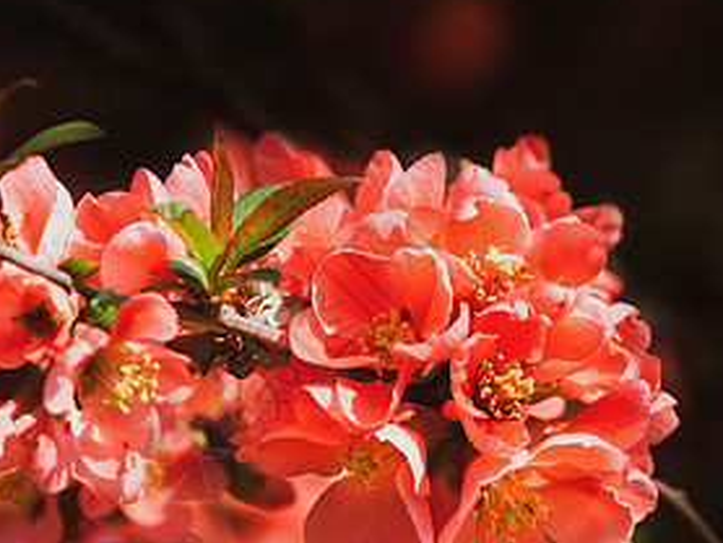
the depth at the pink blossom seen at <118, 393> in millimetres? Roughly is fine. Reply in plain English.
It's 323 millimetres away.
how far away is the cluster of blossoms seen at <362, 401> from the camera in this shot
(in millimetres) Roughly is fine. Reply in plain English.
313 millimetres or so.
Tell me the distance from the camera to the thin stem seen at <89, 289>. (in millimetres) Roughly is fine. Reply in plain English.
The thin stem seen at <89, 289> sits about 321 millimetres away.
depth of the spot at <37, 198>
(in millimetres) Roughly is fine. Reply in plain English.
333 millimetres, roughly.
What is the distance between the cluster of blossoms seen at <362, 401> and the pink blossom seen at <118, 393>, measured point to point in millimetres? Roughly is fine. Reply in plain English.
It's about 43 millimetres.
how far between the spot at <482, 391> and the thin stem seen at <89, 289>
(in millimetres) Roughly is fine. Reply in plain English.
approx 69 millimetres
